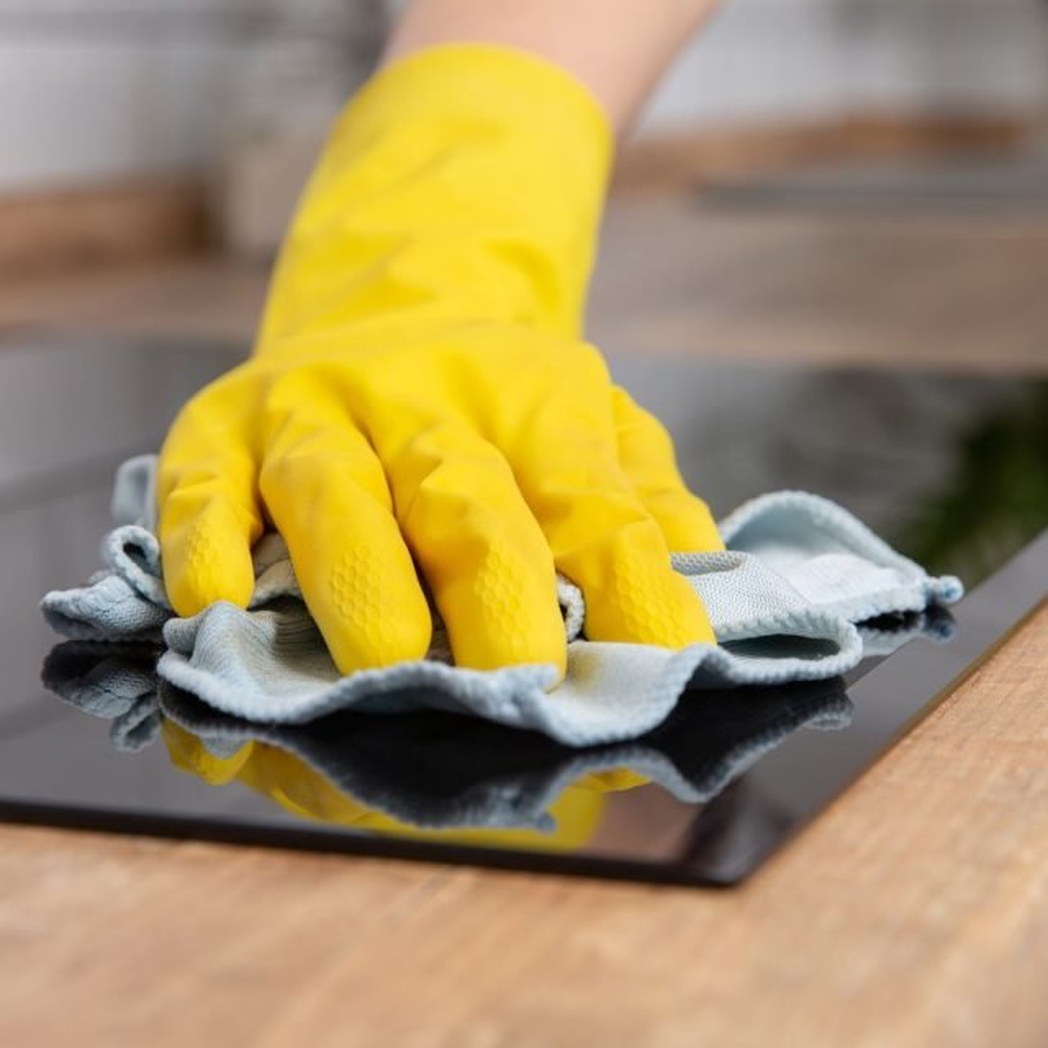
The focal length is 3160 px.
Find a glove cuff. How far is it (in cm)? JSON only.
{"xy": [451, 198], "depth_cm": 90.9}
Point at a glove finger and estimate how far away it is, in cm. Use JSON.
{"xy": [344, 536], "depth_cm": 70.1}
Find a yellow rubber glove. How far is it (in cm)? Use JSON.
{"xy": [439, 393], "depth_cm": 77.7}
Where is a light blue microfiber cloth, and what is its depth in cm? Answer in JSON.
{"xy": [600, 693], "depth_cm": 66.3}
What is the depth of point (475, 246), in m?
0.891
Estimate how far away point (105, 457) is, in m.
1.010
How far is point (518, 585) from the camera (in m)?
0.673
